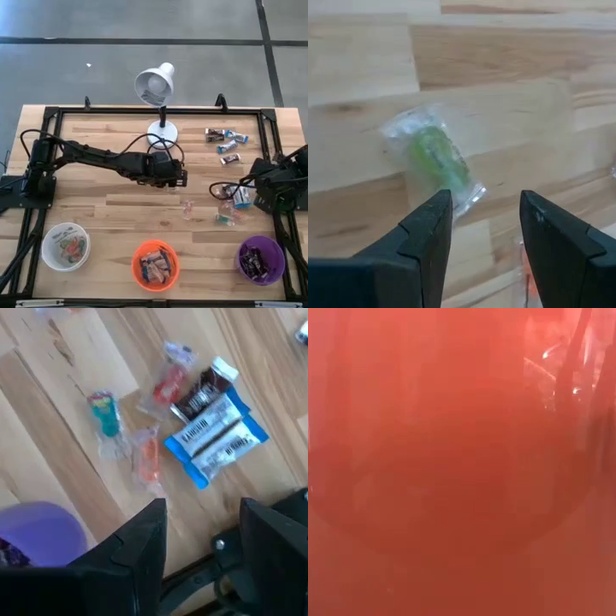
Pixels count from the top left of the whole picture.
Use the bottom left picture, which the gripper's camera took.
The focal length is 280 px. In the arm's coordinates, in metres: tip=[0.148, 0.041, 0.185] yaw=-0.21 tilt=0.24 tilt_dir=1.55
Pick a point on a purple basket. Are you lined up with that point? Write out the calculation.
Purple basket: pixel (5, 535)
Going straight down, the gripper lands at: (199, 457)
Offset right in the image ≈ -0.142 m
Offset up in the image ≈ -0.046 m
Image right, in the arm's axes = (cos(yaw), sin(yaw)) = (cos(-0.21), sin(-0.21)) = (0.978, -0.208)
Image up, in the arm's axes = (-sin(yaw), cos(yaw)) = (0.208, 0.978)
Move = offset right · image right + offset up · image up = -0.142 · (0.978, -0.208) + (-0.046) · (0.208, 0.978) = (-0.148, -0.015) m
New position = tip + move = (0.148, 0.041) + (-0.148, -0.015) = (0.000, 0.026) m
Distance to move = √((-0.148)² + (-0.015)²) = 0.149 m
Lined up (within 0.02 m)? 0.149 ≥ 0.02, so no
